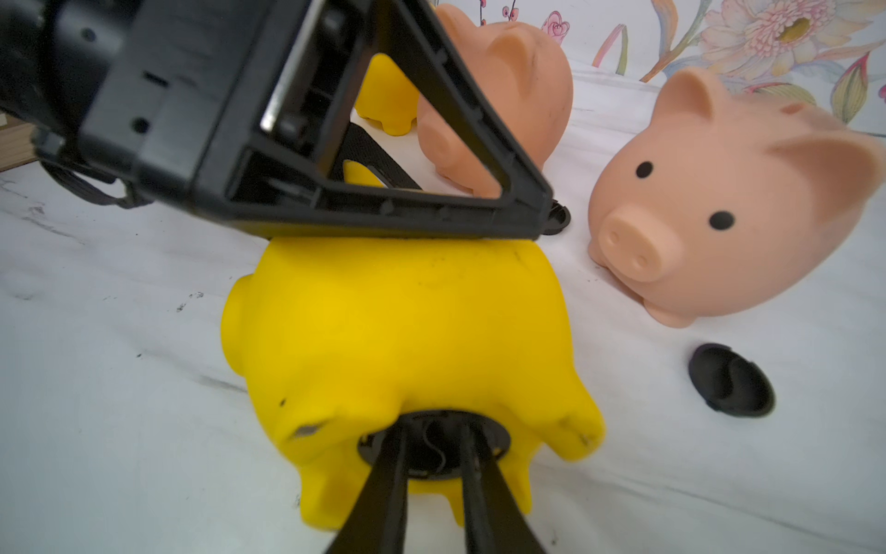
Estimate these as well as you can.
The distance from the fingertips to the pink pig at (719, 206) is 14.3 cm.
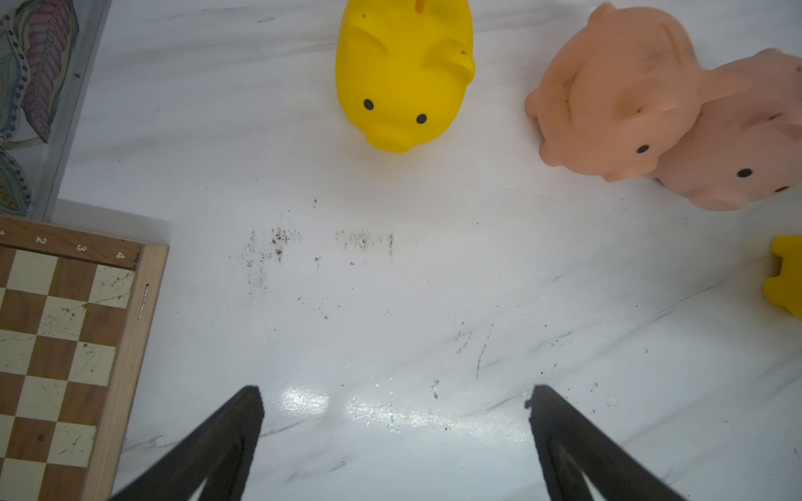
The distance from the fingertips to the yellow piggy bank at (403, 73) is 16.5 cm.
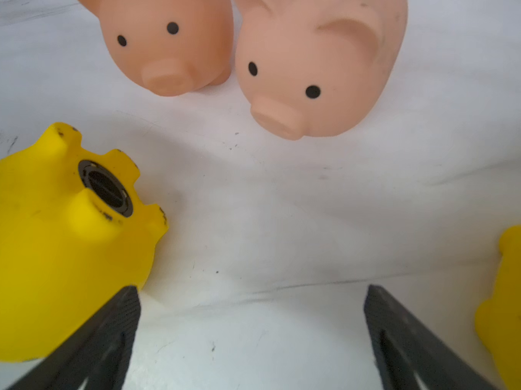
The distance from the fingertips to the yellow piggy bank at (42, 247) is 9.9 cm.
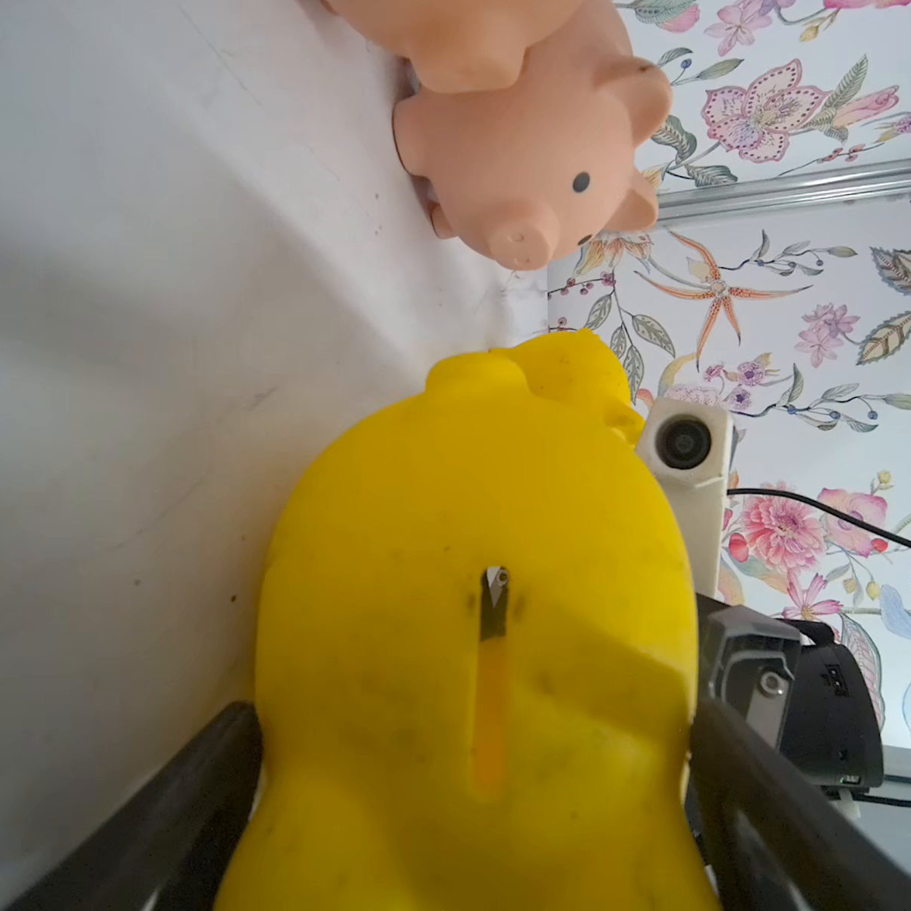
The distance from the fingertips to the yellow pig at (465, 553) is 3.5 cm.
